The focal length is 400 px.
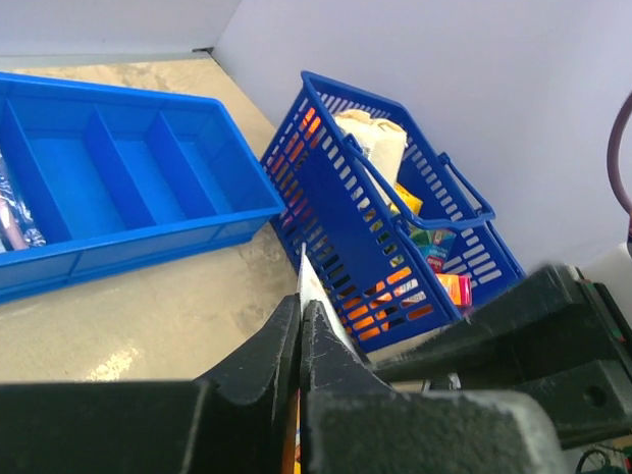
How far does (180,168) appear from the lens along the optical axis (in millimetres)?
517

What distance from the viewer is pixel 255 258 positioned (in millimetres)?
569

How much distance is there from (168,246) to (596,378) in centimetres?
39.3

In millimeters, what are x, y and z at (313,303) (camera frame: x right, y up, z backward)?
(-1, -22, -133)

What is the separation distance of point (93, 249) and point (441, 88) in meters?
0.59

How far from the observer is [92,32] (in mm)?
581

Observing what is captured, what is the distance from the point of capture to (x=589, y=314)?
0.17 meters

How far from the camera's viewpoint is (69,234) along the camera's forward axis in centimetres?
36.0

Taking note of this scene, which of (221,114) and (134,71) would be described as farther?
(134,71)

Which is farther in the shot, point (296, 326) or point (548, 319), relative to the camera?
point (548, 319)

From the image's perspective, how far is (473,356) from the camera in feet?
0.67

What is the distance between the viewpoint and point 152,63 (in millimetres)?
668

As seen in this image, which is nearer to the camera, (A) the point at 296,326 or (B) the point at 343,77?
(A) the point at 296,326

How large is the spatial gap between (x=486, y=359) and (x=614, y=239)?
60.0 cm

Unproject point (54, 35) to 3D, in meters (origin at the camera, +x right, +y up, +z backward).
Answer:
(-0.352, 0.271, -0.541)

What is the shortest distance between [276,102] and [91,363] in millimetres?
625

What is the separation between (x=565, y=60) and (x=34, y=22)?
735mm

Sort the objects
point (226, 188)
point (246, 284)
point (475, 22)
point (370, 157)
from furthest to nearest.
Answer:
point (475, 22) > point (226, 188) > point (246, 284) > point (370, 157)

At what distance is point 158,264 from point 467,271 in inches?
18.97

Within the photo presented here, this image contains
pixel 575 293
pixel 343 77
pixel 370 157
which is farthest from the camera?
pixel 343 77

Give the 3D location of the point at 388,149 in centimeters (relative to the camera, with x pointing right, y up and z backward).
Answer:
(9.5, 11.4, -51.6)

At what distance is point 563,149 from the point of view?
63.2cm

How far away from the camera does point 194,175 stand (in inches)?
19.87
